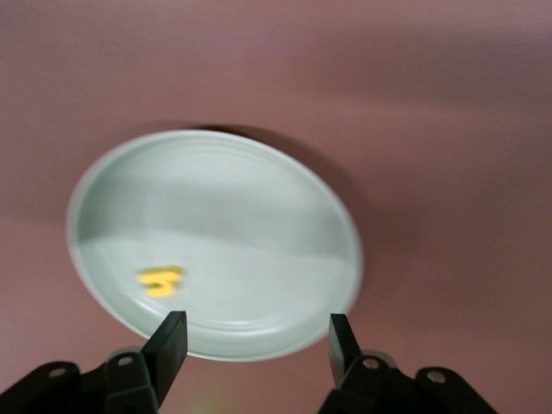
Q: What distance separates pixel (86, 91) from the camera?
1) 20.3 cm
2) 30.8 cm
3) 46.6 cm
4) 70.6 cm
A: 1) 20.3 cm
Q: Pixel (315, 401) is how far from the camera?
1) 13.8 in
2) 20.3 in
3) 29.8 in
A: 1) 13.8 in
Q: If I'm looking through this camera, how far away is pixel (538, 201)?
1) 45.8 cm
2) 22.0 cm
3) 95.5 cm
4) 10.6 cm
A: 2) 22.0 cm
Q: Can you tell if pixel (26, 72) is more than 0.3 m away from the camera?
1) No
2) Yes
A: 1) No
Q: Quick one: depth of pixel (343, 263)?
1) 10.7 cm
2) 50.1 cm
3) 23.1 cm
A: 3) 23.1 cm
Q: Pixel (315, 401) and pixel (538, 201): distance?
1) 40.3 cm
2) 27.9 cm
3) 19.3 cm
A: 2) 27.9 cm
